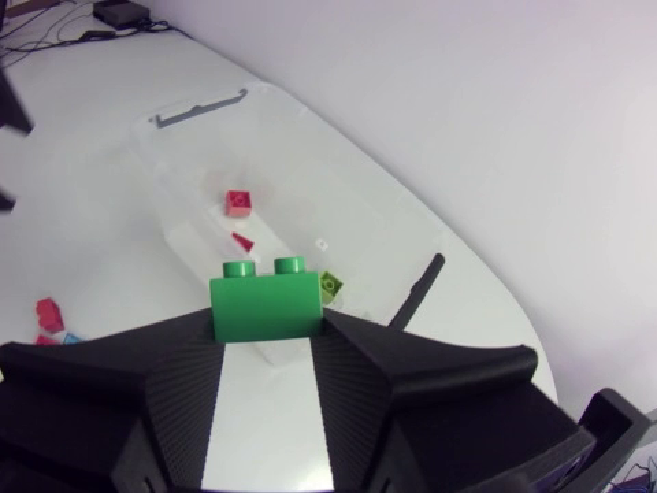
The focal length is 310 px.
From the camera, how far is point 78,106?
40.8 centimetres

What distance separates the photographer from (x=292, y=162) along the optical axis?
36.1 centimetres

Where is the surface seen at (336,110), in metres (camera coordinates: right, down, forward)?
(0.024, -0.290, 0.625)

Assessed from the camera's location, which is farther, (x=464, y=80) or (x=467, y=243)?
(x=467, y=243)

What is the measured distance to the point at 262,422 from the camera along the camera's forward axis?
298 mm

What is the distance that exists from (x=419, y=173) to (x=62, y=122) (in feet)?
2.313

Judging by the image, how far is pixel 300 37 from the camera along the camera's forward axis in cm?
55.1

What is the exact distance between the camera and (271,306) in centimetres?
9.0

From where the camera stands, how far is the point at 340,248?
0.387m

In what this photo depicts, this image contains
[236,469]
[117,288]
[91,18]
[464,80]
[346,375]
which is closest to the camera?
[346,375]

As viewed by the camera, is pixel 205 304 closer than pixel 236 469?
No

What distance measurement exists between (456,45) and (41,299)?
707 millimetres

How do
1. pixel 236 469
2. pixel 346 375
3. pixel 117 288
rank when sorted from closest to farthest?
pixel 346 375 → pixel 236 469 → pixel 117 288

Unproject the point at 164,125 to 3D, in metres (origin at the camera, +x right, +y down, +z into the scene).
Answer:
(-0.154, -0.118, 0.254)

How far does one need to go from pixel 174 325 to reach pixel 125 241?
345 millimetres

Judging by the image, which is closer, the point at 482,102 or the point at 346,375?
the point at 346,375

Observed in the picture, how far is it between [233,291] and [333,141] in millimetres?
266

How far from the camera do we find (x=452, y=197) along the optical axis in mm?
595

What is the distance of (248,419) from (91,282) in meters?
0.244

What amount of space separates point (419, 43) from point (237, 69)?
449mm

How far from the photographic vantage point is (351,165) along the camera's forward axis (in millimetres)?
323

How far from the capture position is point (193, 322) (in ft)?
0.244

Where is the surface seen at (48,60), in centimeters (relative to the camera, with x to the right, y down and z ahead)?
(-68.5, -47.7, 43.6)
